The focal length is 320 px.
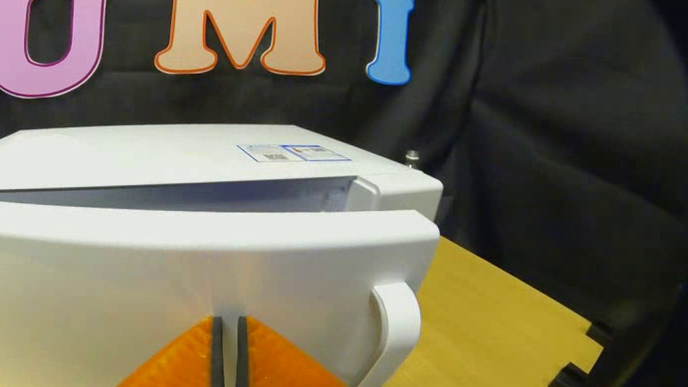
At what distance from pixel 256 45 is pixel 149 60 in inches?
8.37

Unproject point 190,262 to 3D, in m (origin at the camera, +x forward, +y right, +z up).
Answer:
(0.113, -0.059, -0.032)

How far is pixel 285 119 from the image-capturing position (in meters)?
0.66

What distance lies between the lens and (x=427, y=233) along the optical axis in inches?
6.40

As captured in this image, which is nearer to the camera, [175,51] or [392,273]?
[392,273]

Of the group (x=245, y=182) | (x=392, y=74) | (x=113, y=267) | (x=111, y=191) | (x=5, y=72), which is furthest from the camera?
(x=392, y=74)

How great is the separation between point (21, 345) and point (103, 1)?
62.2 centimetres

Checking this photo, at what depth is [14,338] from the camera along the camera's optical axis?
83 millimetres

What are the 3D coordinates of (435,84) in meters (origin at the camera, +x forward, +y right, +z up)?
(0.836, 0.281, 0.334)

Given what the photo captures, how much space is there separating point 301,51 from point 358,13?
0.20 meters

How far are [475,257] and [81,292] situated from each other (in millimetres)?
685

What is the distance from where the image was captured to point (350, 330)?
0.16 metres

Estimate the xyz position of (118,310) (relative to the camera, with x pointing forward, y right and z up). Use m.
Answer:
(0.106, -0.094, -0.063)

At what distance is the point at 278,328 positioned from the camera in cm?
14.3

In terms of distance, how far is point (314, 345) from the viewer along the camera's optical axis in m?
0.16

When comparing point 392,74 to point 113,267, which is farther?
point 392,74

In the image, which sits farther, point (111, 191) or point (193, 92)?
point (193, 92)

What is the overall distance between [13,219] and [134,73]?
51.0 centimetres

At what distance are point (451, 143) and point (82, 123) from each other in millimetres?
1007

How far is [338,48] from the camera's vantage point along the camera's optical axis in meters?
0.65

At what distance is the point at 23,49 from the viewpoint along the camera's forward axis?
0.30 m

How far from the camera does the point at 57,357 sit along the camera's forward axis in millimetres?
98

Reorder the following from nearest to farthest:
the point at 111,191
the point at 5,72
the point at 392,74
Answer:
the point at 111,191 → the point at 5,72 → the point at 392,74
